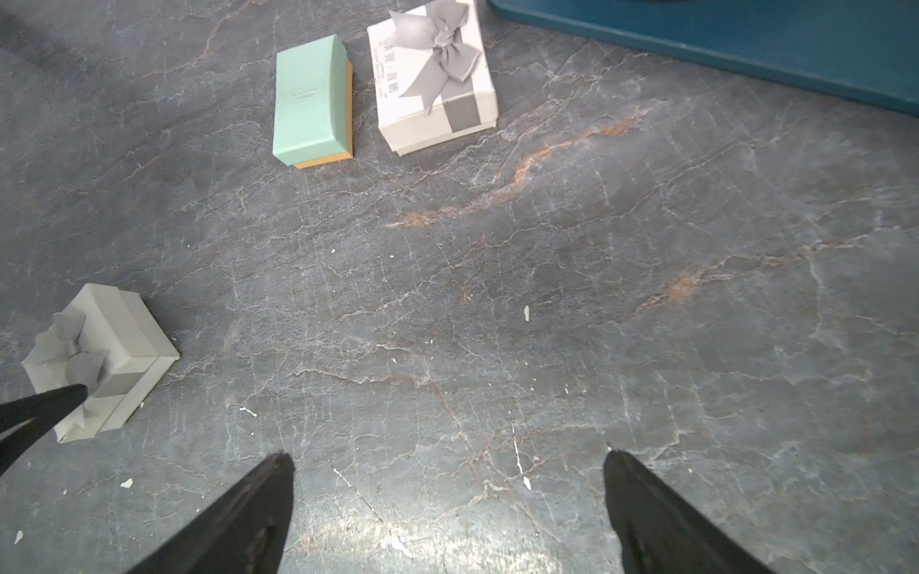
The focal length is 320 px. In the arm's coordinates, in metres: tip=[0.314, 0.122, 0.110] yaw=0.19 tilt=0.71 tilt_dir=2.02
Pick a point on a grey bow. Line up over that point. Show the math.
Grey bow: pixel (432, 84)
Where the gripper would land: (489, 416)
Error right in the image: about -0.026 m
Error up in the image: about 0.182 m
Image right, in the arm's axes = (cos(yaw), sin(yaw)) = (cos(0.19), sin(0.19)) = (0.982, 0.189)
Image up, in the arm's axes = (-sin(yaw), cos(yaw)) = (-0.189, 0.982)
Move = error right * image right + error up * image up = -0.026 * (0.982, 0.189) + 0.182 * (-0.189, 0.982) = (-0.060, 0.174) m
Target = tip + move = (0.314, 0.122) + (-0.060, 0.174) = (0.254, 0.296) m
Distance to move = sqrt((-0.060)^2 + 0.174^2) = 0.184 m
Already lined up (within 0.02 m)? 0.184 >= 0.02, so no
